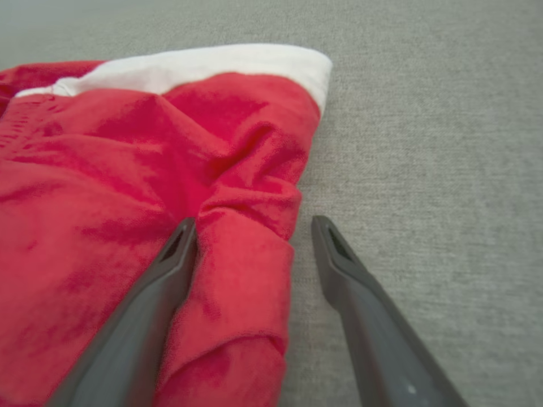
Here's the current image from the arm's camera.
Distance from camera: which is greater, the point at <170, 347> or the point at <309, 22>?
The point at <309, 22>
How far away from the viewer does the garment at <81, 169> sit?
9.0 centimetres
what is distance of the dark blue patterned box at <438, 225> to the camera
Not in the image
